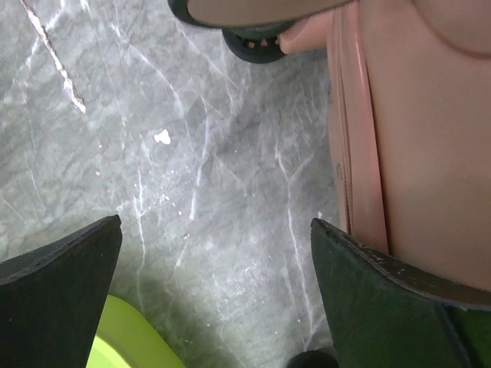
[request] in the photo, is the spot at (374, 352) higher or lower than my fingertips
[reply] lower
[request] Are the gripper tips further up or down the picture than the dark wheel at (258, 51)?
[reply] down
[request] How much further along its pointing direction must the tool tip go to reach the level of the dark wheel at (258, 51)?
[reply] 13.7 centimeters
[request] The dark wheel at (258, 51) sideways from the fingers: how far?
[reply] right: 2.6 centimeters
